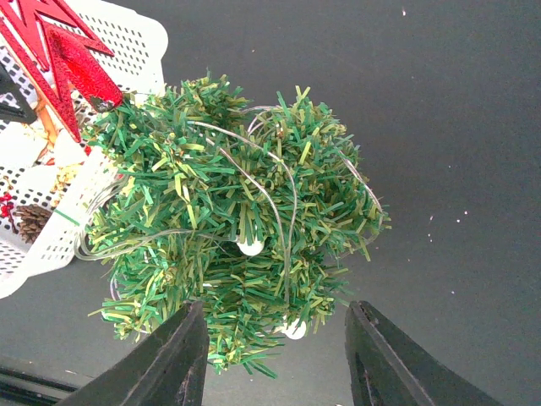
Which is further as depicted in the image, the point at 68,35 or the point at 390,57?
the point at 390,57

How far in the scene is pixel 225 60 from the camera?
19.23 inches

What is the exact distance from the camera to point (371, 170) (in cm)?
41.5

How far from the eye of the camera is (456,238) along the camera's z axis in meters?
0.380

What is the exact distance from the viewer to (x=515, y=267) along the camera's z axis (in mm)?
365

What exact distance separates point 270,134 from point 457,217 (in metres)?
0.319

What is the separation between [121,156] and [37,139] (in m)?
0.426

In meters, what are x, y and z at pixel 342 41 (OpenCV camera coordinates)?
(0.110, -0.235, 0.476)

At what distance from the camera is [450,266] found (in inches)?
14.65

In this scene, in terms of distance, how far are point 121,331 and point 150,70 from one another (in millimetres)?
306

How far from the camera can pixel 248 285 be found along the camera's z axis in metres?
0.186

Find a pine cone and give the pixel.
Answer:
[30,222]

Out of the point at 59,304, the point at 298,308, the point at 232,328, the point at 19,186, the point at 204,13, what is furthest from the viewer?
the point at 204,13

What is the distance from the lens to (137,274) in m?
0.165

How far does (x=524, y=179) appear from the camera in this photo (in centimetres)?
39.1

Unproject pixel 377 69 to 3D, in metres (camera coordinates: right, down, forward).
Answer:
(0.153, -0.186, 0.456)

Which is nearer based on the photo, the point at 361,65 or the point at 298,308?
the point at 298,308

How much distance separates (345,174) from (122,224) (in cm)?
12.1
